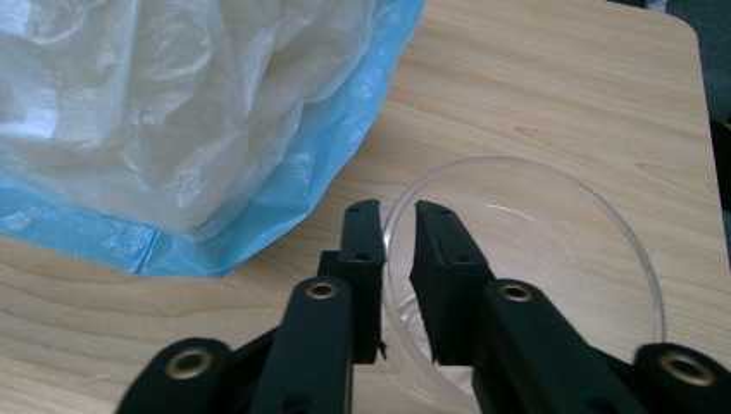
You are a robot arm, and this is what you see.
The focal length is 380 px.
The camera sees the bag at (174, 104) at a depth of 7.9 cm.
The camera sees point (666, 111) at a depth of 25.2 cm.
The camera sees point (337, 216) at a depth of 20.5 cm.
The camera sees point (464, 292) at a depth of 7.5 cm.
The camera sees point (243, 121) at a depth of 9.5 cm.
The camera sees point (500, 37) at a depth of 28.7 cm.
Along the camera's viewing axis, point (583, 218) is 18.5 cm out.
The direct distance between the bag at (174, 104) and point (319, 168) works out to 5.9 cm.
